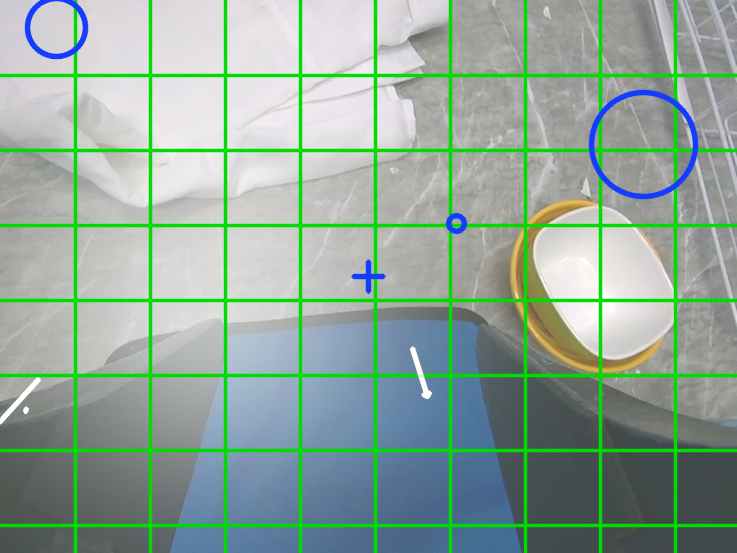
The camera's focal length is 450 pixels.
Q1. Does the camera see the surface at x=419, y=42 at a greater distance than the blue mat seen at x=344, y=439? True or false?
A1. true

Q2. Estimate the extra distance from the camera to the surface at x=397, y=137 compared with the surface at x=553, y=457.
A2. Just about 26.7 centimetres.

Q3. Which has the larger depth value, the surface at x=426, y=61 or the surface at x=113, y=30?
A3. I think the surface at x=426, y=61.

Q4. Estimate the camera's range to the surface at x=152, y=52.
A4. Close to 33.4 centimetres.

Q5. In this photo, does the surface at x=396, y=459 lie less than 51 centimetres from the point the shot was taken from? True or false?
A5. true

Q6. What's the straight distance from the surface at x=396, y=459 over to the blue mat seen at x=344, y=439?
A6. Roughly 3.8 centimetres in a straight line.

